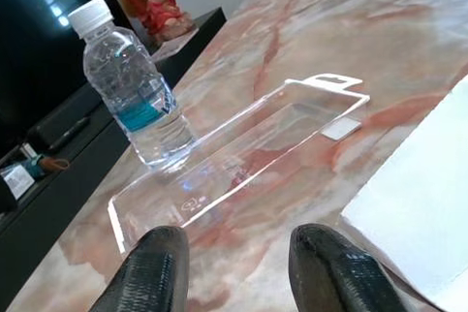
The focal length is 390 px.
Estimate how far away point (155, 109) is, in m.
0.31
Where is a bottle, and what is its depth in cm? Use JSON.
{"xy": [117, 65], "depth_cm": 29.4}
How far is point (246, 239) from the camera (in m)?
0.23
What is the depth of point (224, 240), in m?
0.23
